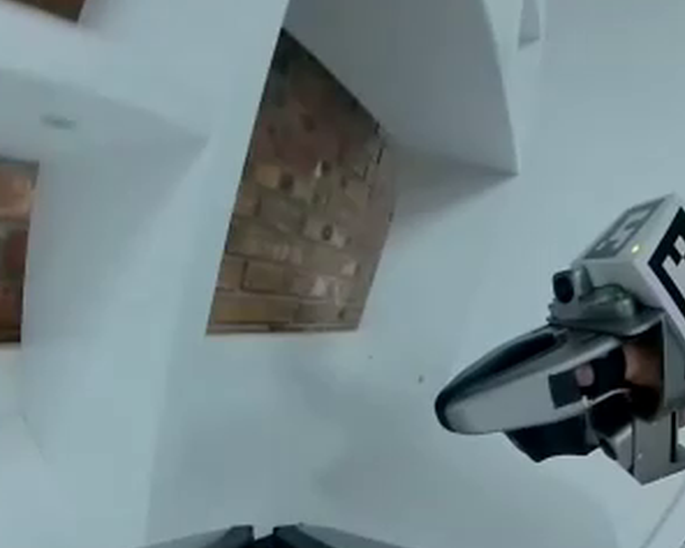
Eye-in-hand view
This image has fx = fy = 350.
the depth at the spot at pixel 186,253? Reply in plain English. The spot at pixel 186,253 is at a depth of 109 mm.
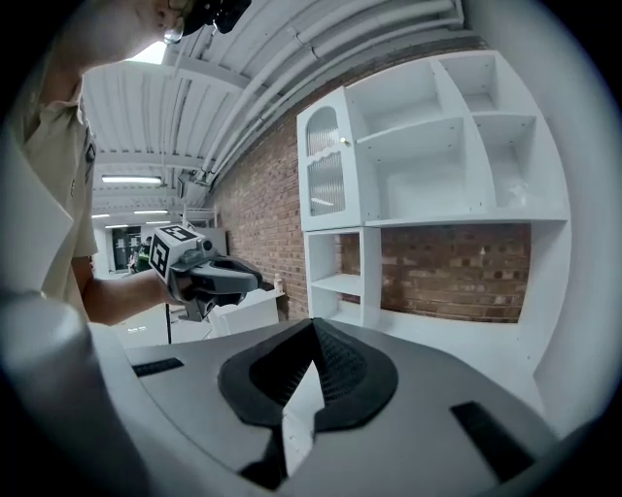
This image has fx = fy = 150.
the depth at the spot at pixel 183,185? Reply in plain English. The spot at pixel 183,185 is at a depth of 2614 mm.
